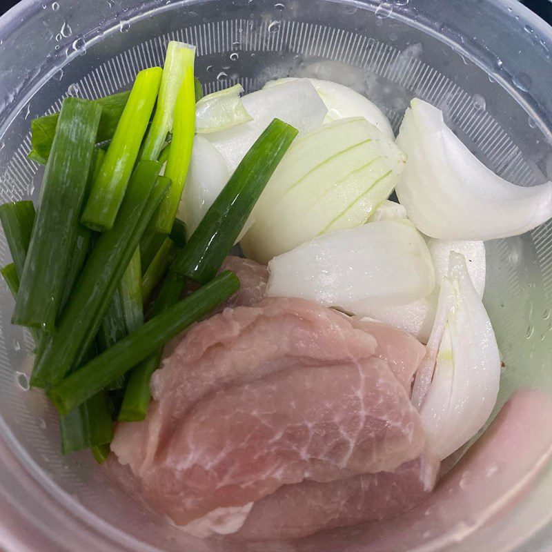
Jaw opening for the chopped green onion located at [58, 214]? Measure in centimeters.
1.0 cm
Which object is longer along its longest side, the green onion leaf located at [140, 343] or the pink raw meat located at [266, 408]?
The pink raw meat
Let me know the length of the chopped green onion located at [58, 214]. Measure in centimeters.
6.2 cm
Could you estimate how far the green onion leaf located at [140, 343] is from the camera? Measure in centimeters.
19.8 cm
